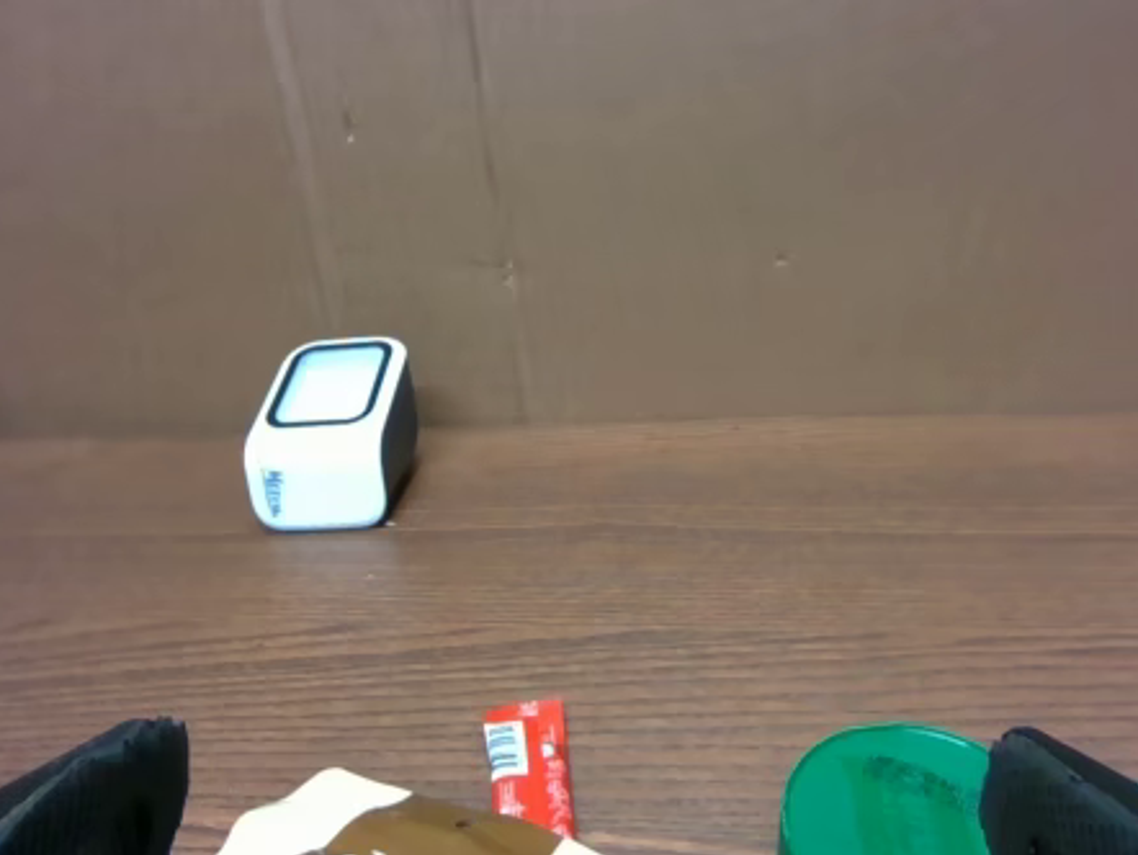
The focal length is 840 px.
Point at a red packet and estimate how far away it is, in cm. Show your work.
Position in the image: (529, 722)
Edge pixels: (492, 772), (567, 767)
Size in pixels = sqrt((567 - 492)^2 + (772 - 767)^2) = 75 px
Real size ≈ 2.9 cm
Distance from the camera = focal length * real size / size in pixels = 840 * 2.9 / 75 = 32.5 cm
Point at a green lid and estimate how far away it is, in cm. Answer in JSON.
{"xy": [884, 853], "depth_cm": 18.9}
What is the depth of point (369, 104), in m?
0.573
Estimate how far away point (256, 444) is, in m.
0.518
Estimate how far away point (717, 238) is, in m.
0.573
